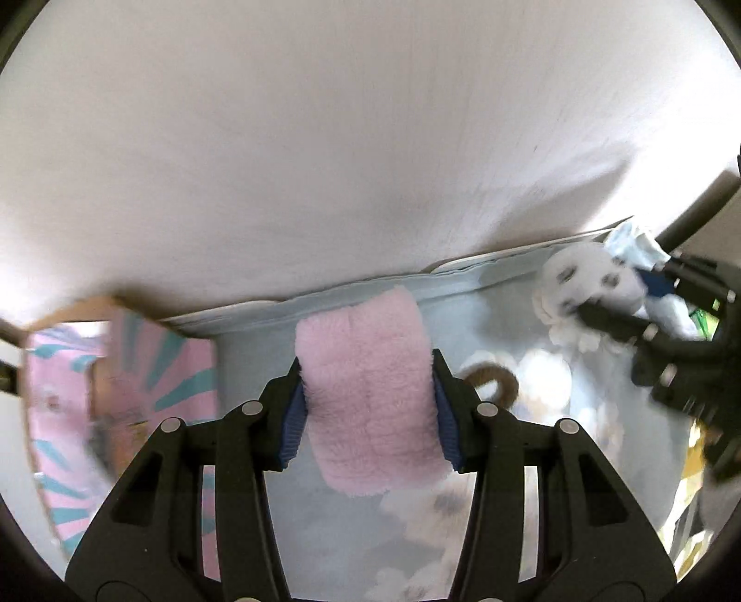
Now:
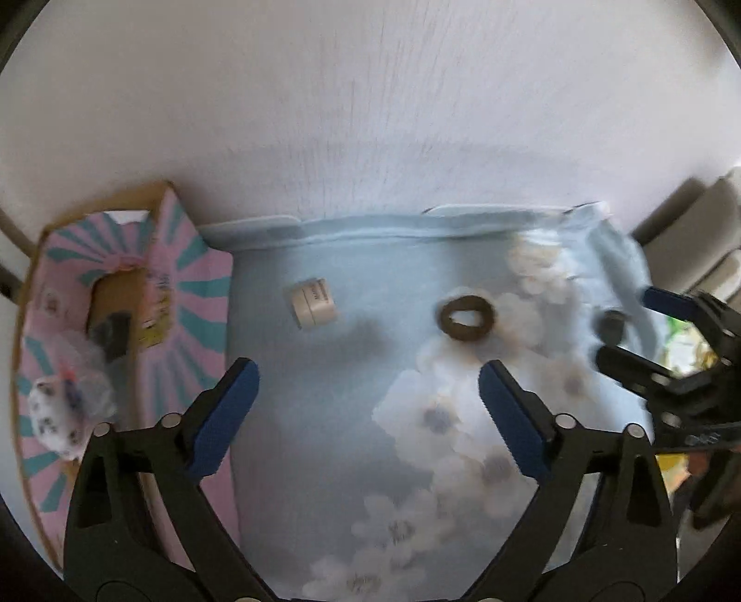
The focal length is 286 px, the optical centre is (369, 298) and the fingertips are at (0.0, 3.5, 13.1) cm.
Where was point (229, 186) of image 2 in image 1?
[186, 282]
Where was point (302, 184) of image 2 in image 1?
[268, 269]
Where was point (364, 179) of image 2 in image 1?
[344, 251]
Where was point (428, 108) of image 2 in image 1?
[414, 159]
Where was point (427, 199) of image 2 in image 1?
[430, 256]
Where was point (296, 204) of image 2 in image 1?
[268, 288]
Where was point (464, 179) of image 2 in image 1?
[473, 226]
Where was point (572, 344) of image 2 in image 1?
[603, 398]
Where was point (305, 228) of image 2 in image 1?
[286, 307]
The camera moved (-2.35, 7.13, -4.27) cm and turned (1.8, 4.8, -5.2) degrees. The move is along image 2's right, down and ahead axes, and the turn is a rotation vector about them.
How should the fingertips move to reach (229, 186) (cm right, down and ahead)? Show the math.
Same point in image 1: (186, 282)
Lens distortion: too large to triangulate
Depth by eye ≈ 19.4 cm
Right of the camera ≈ -11.0 cm
Down from the camera ≈ -8.8 cm
From the fingertips = (right, down, depth) - fingertips = (-11.0, -8.8, 19.4) - (0.0, 3.5, 13.1) = (-11.0, -12.3, 6.3) cm
Between the fingers? no
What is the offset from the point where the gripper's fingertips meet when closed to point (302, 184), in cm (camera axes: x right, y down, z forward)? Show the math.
Same point in image 1: (268, 269)
Lens distortion: too large to triangulate
Depth by eye ≈ 21.2 cm
Right of the camera ≈ -5.4 cm
Down from the camera ≈ -9.1 cm
From the fingertips = (right, down, depth) - fingertips = (-5.4, -9.1, 21.2) - (0.0, 3.5, 13.1) = (-5.4, -12.6, 8.1) cm
Between the fingers? no
